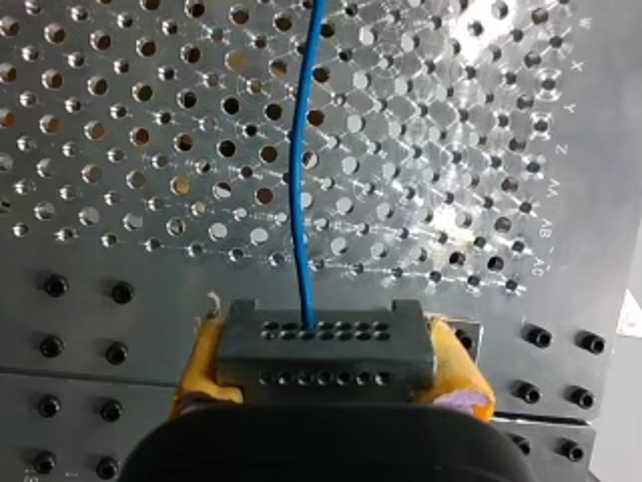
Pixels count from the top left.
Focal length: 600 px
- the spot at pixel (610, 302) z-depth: 31.6 cm
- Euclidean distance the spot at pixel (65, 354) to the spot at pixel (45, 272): 4.1 cm
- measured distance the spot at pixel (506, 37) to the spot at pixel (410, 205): 9.1 cm
